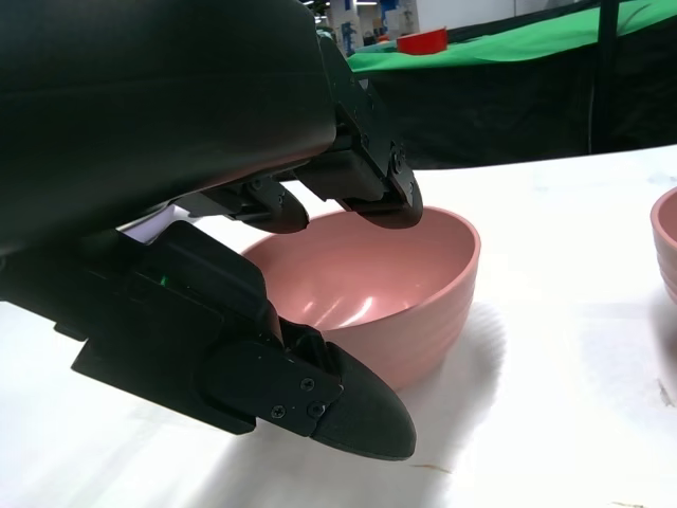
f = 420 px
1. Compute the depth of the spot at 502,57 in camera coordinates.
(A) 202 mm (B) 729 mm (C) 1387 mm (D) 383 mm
(B)
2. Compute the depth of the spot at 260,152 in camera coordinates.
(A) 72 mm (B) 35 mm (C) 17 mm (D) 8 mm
(A)
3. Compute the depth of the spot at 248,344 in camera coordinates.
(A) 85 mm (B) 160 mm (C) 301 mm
(A)
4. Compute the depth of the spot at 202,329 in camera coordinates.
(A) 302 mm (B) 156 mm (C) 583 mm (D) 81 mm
(D)
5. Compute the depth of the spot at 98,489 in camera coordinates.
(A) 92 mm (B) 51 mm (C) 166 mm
(C)
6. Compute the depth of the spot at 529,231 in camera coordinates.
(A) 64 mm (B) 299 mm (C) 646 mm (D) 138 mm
(B)
